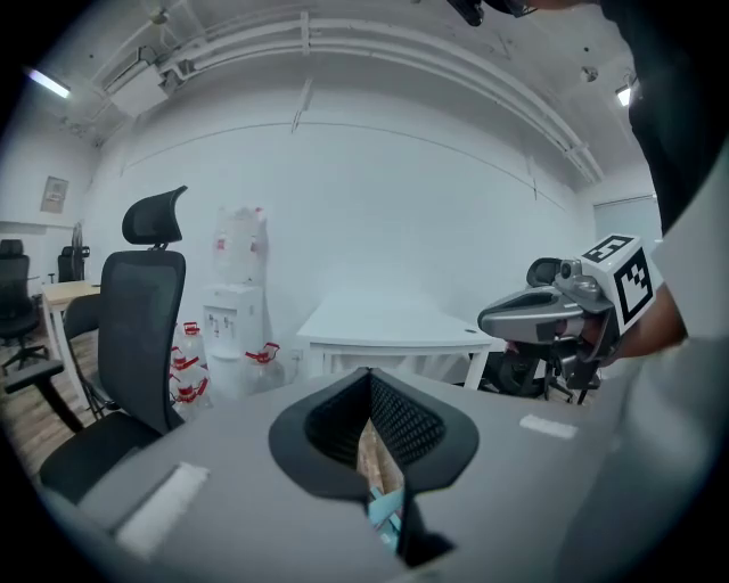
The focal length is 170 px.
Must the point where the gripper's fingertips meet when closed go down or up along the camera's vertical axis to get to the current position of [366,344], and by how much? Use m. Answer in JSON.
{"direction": "down", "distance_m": 0.151}

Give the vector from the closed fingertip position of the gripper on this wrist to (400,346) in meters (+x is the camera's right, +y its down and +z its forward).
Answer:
(0.121, 0.168, 0.501)

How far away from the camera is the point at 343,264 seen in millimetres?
1131

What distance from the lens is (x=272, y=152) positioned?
3.229 feet

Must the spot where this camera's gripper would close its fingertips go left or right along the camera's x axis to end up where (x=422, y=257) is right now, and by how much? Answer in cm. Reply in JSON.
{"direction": "right", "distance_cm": 39.4}

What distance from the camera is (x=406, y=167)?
110.4cm

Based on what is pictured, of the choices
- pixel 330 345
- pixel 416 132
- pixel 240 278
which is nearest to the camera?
pixel 330 345

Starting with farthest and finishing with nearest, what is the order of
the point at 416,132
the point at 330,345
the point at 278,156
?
the point at 416,132, the point at 278,156, the point at 330,345

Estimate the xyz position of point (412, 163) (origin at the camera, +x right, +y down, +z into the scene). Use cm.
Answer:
(35.5, -93.4, 110.5)

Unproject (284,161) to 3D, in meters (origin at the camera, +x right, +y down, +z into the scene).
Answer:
(-0.586, -0.911, 1.005)

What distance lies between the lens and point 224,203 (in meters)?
0.986

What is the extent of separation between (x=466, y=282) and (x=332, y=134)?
1537 millimetres

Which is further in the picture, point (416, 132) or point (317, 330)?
point (416, 132)

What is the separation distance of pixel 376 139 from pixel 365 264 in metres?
0.972

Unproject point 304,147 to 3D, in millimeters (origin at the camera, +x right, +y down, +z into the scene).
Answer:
(-444, -1022, 1009)

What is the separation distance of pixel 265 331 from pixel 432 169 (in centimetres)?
174.7

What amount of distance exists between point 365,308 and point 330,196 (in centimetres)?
78.5

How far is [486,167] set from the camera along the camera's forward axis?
1.176 metres

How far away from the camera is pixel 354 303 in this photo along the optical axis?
3.824 ft

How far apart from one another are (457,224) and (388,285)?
0.716 metres

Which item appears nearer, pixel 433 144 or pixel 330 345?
pixel 330 345

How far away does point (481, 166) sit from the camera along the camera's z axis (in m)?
1.168

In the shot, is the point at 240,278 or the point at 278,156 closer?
the point at 240,278

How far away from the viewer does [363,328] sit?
2.308ft

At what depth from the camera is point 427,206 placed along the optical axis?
1150mm

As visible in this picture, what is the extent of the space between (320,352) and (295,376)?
81.0 centimetres

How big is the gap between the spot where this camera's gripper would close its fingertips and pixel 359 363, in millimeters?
1207
